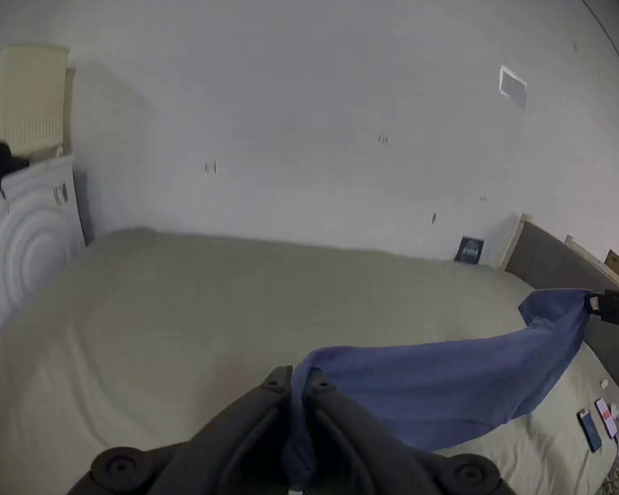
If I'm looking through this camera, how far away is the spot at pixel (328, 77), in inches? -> ~30.7 inches
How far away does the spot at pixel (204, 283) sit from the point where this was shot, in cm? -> ~63.4 centimetres
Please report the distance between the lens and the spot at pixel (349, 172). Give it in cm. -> ~94.4 centimetres
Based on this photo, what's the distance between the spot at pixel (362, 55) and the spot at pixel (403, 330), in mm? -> ~954 millimetres
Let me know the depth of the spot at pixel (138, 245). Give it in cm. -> ~76.7 centimetres
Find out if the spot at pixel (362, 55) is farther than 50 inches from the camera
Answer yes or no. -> no
